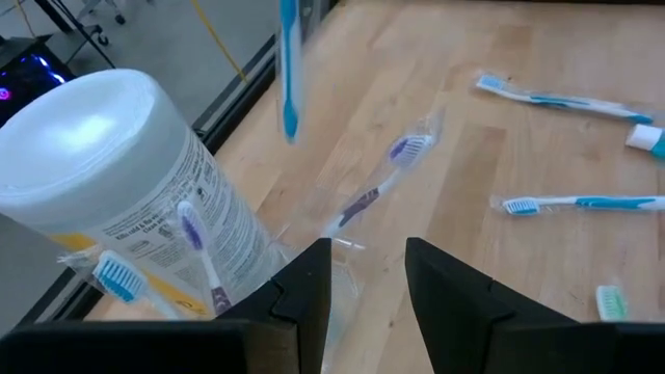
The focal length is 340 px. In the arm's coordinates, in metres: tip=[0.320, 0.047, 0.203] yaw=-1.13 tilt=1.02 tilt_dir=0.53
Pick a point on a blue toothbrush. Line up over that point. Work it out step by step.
Blue toothbrush: at (525, 206)
Where the gripper would land: (388, 370)
Offset right in the picture ~ 0.144 m
Offset up in the picture ~ 0.132 m
Picture right, in the arm's axes = (cos(yaw), sin(yaw)) = (cos(-1.13), sin(-1.13)) = (0.427, -0.904)
Picture up, in the arm's axes = (-sin(yaw), cos(yaw)) = (0.904, 0.427)
Move = offset right * picture right + offset up * picture up = 0.144 * (0.427, -0.904) + 0.132 * (0.904, 0.427) = (0.181, -0.074) m
Goal = tip + move = (0.320, 0.047) + (0.181, -0.074) = (0.501, -0.027) m
Distance to move = sqrt(0.181**2 + (-0.074)**2) = 0.196 m
Lined up before moving (within 0.02 m)? 0.196 >= 0.02, so no
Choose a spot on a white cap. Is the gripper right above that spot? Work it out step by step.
White cap: at (645, 134)
Where the gripper would land: (388, 370)
Offset right in the picture ~ 0.276 m
Offset up in the picture ~ 0.195 m
Picture right, in the arm's axes = (cos(yaw), sin(yaw)) = (cos(-1.13), sin(-1.13)) = (0.427, -0.904)
Picture up, in the arm's axes = (-sin(yaw), cos(yaw)) = (0.904, 0.427)
Move = offset right * picture right + offset up * picture up = 0.276 * (0.427, -0.904) + 0.195 * (0.904, 0.427) = (0.294, -0.166) m
Goal = tip + move = (0.320, 0.047) + (0.294, -0.166) = (0.614, -0.119) m
Distance to move = sqrt(0.294**2 + (-0.166)**2) = 0.338 m
Lined up (within 0.02 m)? 0.338 >= 0.02, so no
